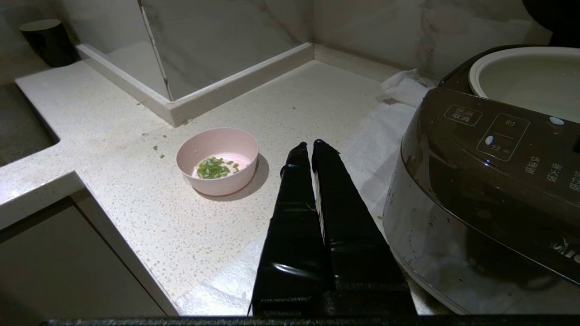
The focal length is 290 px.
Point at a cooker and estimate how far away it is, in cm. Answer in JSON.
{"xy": [476, 181], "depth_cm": 17.6}
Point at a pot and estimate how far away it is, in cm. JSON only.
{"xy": [521, 81], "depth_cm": 36.9}
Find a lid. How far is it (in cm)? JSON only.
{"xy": [554, 13], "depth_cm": 34.6}
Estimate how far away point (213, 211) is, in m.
0.399
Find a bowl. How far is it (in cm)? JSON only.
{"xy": [226, 183], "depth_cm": 39.2}
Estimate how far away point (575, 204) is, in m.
0.149
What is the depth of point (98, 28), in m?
0.610
